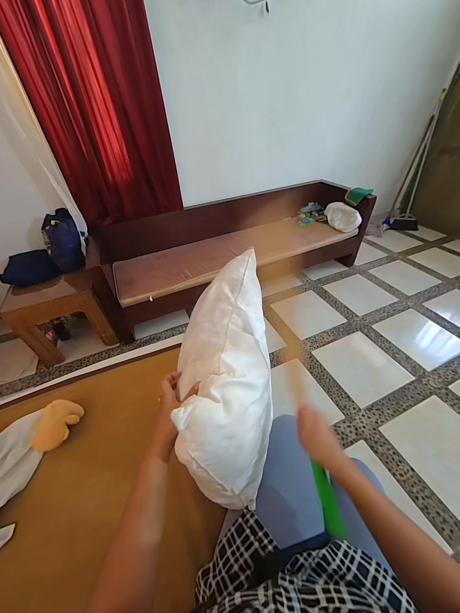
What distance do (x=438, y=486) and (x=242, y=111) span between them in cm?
249.9

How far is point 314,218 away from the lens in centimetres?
210.9

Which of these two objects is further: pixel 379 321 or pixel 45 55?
pixel 379 321

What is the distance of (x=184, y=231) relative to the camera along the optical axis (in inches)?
78.83

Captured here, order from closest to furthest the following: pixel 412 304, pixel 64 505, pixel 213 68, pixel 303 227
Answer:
pixel 64 505 < pixel 213 68 < pixel 412 304 < pixel 303 227

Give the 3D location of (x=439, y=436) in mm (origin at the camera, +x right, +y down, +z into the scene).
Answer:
(971, 603, 1085)

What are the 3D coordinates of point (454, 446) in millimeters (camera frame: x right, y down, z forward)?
(1006, 625, 1048)

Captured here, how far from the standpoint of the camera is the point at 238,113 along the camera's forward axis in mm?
1793

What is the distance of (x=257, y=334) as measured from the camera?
58.5 cm

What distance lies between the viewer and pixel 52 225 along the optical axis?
4.372ft

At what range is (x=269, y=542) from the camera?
0.43 m

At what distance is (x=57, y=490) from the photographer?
570 millimetres

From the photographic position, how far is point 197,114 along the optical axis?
1732mm

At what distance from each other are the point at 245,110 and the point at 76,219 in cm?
148.6

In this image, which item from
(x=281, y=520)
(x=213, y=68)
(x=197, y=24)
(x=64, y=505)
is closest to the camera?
(x=281, y=520)

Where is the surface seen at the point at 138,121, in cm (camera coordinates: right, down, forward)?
(-54.6, -110.3, 139.9)

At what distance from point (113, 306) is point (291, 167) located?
6.254ft

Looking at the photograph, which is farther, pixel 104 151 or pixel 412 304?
pixel 412 304

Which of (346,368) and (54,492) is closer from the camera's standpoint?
(54,492)

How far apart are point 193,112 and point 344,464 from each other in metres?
2.17

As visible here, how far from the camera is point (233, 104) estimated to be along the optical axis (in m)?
1.75

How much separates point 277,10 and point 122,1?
0.95 m

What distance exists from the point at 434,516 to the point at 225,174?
244.4 centimetres
